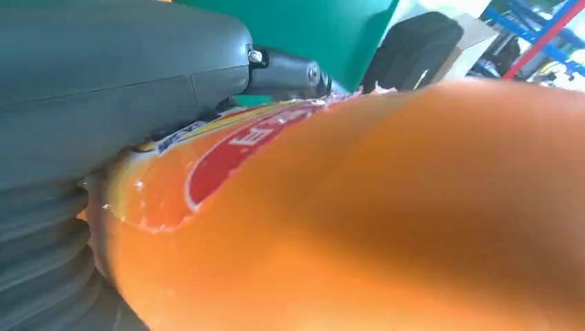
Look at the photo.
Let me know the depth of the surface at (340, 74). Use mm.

745

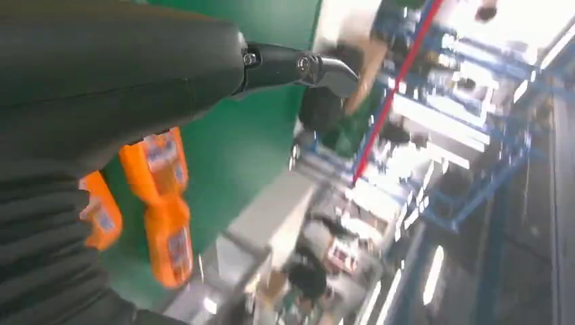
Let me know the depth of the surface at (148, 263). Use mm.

634

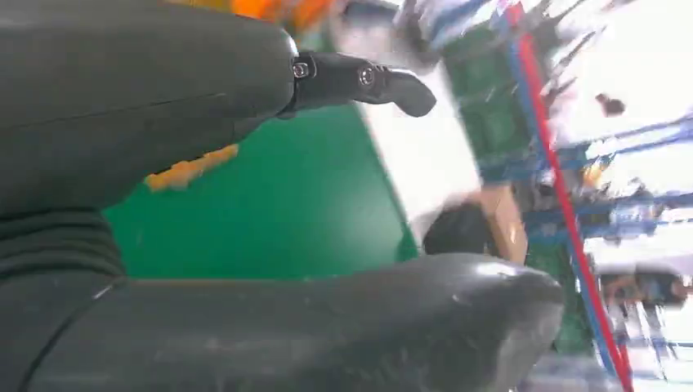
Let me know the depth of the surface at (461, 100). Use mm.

2488

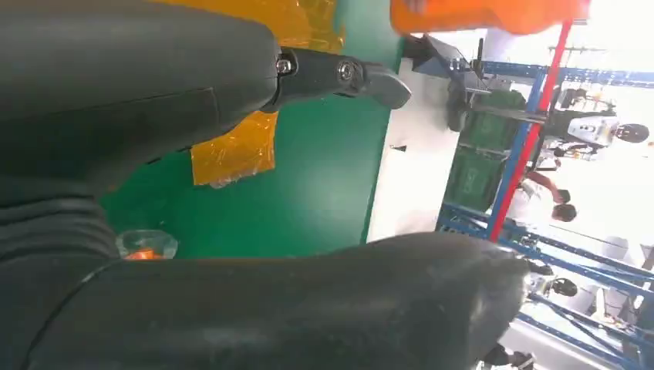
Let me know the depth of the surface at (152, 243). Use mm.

366

